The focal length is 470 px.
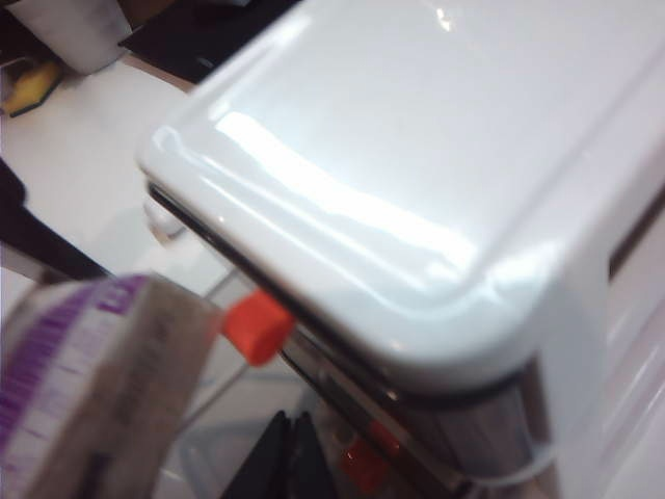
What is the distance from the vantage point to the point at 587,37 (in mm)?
99

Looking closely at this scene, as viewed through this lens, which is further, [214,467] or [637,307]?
[214,467]

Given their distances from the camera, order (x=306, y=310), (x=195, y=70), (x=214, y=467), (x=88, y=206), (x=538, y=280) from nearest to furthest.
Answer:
(x=538, y=280) < (x=306, y=310) < (x=214, y=467) < (x=88, y=206) < (x=195, y=70)

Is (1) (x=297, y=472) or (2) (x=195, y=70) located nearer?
(1) (x=297, y=472)

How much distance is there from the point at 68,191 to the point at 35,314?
1.607ft

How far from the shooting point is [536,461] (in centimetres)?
10.0

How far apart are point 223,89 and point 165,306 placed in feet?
0.255

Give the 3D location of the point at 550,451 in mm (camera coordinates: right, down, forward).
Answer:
(45, 43, 101)

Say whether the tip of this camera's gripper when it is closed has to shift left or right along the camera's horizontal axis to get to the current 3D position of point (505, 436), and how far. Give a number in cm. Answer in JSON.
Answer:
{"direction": "right", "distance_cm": 3.9}

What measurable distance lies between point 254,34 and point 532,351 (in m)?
0.588

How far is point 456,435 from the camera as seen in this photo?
0.087m

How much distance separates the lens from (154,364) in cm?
10.2

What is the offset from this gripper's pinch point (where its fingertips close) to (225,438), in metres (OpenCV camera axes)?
(-0.053, 0.067, 0.164)

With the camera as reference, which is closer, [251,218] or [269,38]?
[251,218]

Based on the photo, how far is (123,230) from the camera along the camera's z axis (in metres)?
0.441

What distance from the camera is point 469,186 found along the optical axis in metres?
0.085

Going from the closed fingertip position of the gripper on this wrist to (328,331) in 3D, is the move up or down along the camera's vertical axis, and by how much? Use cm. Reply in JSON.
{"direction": "up", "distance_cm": 2.2}

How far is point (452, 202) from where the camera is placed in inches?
3.34

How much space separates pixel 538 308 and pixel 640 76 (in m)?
0.051

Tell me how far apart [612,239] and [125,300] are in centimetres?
9.2

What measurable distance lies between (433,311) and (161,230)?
1.204ft

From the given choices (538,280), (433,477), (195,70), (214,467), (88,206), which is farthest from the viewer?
(195,70)

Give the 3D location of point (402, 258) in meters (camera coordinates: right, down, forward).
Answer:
(0.011, 0.002, 0.081)

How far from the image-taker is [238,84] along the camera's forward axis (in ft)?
0.490

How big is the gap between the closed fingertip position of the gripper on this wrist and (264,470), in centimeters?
1.6

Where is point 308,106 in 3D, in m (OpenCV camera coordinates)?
(-0.008, -0.038, 0.126)

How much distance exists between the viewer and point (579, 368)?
3.54 inches
